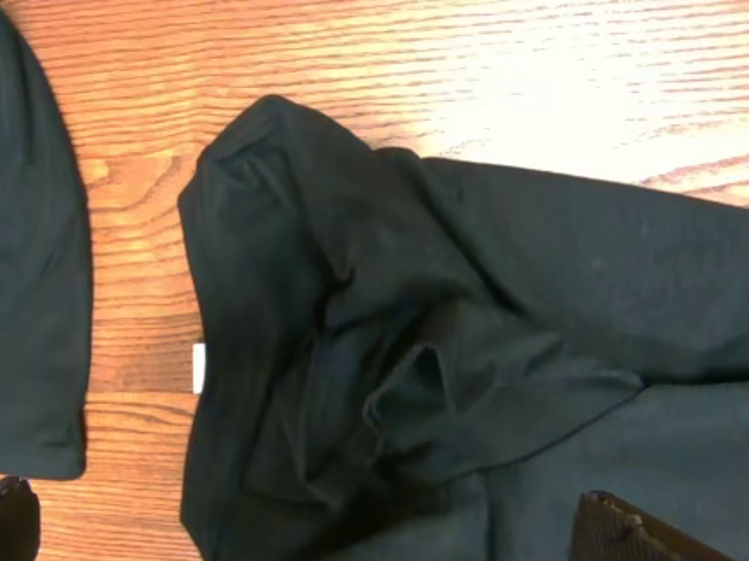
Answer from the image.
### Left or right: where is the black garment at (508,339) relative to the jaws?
right

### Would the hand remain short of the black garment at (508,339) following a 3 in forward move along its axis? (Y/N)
Y

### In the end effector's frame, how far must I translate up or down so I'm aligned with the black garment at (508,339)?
down 1.8 in

